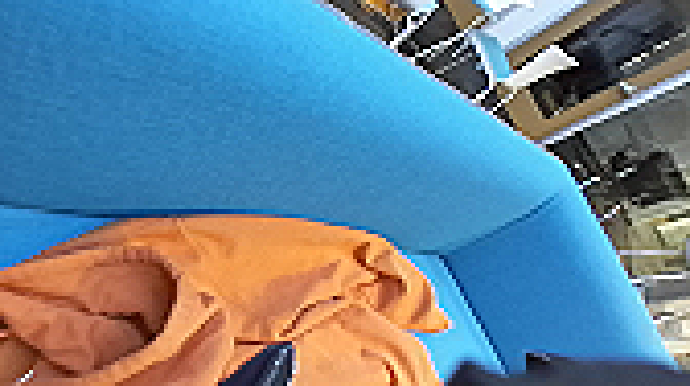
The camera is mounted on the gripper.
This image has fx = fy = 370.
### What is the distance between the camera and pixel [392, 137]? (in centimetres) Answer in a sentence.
From the look of it, pixel [392, 137] is 46.8 centimetres from the camera.

